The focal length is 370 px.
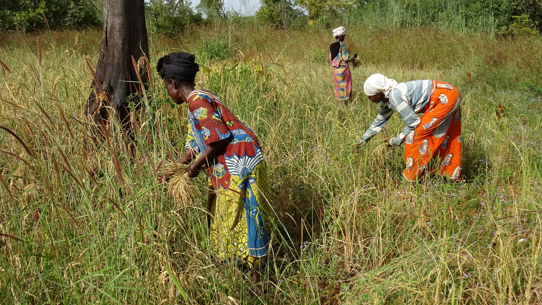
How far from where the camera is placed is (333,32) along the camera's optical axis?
20.5 ft

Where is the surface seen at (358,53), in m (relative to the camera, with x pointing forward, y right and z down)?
(10.60, 2.51, -2.84)

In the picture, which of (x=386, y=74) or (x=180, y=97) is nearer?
(x=180, y=97)

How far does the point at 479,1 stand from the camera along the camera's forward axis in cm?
1304

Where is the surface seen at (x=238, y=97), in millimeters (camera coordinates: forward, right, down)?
(3717, -328, -553)

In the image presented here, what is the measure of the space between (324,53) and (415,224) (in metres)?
8.00

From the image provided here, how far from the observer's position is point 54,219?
1.83 m

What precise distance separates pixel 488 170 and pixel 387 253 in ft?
5.02

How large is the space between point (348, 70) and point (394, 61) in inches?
164

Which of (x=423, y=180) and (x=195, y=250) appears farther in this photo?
(x=423, y=180)

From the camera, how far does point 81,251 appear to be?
1.75 meters

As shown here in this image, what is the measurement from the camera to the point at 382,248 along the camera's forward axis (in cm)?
229

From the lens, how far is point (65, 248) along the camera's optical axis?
1.86 m

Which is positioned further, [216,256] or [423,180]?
[423,180]

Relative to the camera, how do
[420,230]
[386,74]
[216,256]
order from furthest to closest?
[386,74] > [420,230] > [216,256]

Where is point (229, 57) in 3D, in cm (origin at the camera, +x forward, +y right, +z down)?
(505, -56, -129)

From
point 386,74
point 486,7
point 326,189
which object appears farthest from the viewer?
point 486,7

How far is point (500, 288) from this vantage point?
5.59 feet

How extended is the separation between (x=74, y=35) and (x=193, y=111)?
7.40 meters

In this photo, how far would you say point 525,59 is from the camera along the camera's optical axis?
7.34m

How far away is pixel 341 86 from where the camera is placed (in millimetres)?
6234

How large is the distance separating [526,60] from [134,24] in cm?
741

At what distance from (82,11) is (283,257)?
48.0 feet
